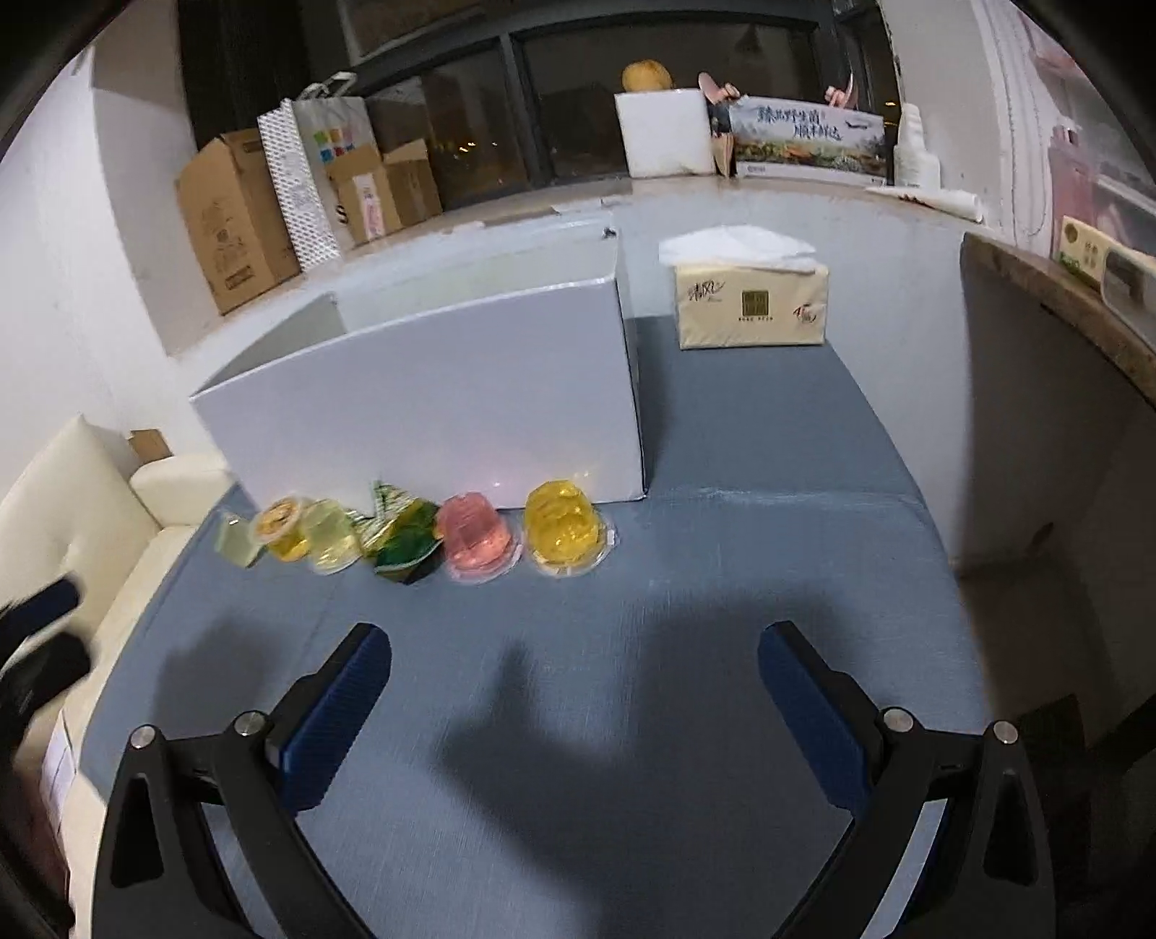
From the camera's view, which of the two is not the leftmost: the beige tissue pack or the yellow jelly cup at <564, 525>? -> the beige tissue pack
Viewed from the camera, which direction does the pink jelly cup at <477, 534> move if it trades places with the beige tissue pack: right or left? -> right
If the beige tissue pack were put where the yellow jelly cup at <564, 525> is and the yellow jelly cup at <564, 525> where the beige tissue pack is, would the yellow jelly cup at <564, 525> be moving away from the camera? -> yes
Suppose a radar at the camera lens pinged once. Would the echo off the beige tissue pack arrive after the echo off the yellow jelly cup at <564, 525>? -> yes
